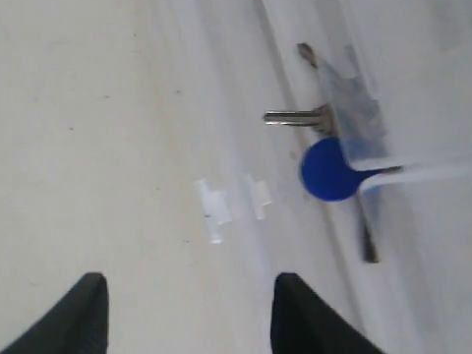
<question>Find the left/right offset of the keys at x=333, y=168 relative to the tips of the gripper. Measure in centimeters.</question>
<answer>right: 7.0 centimeters</answer>
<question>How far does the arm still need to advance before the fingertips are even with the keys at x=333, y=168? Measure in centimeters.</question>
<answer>about 12.9 centimeters</answer>
